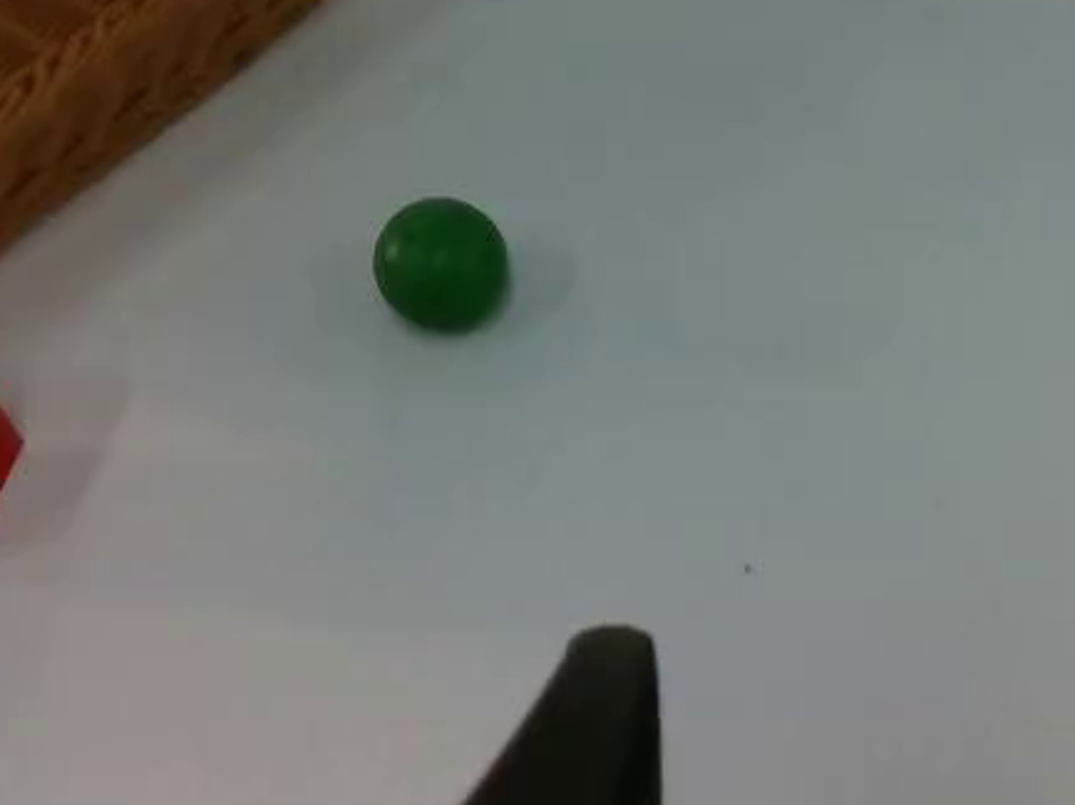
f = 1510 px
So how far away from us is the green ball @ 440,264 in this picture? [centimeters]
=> 49.0
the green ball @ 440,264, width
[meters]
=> 0.044
